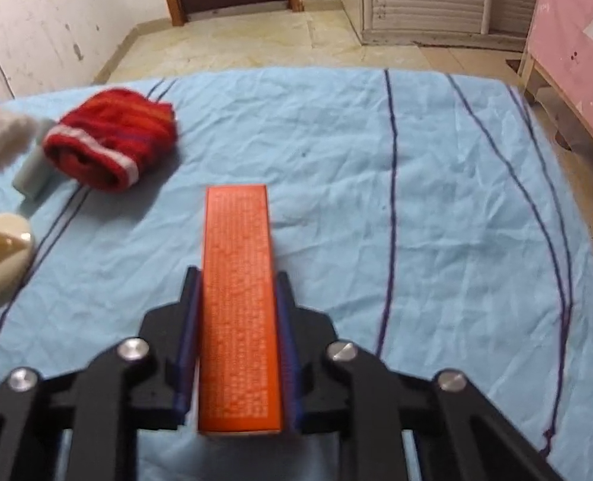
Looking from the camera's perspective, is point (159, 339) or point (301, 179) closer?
point (159, 339)

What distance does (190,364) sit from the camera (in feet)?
0.282

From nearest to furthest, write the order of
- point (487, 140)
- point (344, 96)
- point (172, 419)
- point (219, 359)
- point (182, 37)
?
point (172, 419) → point (219, 359) → point (487, 140) → point (344, 96) → point (182, 37)

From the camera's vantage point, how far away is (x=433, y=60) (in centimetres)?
162.8

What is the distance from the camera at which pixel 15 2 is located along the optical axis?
2.992 feet

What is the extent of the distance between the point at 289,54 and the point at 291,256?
6.020 feet

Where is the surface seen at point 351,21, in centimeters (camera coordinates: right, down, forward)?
(37.4, -127.7, 187.4)

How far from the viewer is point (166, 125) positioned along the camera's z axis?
0.184 metres

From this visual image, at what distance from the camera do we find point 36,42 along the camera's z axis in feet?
3.647

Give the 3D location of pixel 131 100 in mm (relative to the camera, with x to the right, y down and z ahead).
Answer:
(-98, -84, 193)

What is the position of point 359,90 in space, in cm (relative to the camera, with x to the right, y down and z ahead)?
(4.1, -9.0, 20.9)

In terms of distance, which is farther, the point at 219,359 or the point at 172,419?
the point at 219,359

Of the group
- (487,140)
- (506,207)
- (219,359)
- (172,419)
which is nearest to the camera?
(172,419)

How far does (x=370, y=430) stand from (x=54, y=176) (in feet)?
0.727

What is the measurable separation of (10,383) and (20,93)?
5.147 feet

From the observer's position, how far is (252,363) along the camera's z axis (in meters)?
0.101

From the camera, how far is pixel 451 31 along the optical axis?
1.652 meters

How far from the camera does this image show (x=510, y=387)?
4.49 inches

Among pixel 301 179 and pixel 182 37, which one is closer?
pixel 301 179

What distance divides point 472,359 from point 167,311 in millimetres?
109

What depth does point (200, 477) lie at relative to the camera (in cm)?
10.2

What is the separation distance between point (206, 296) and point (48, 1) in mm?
1866

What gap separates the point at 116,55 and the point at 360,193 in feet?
7.590
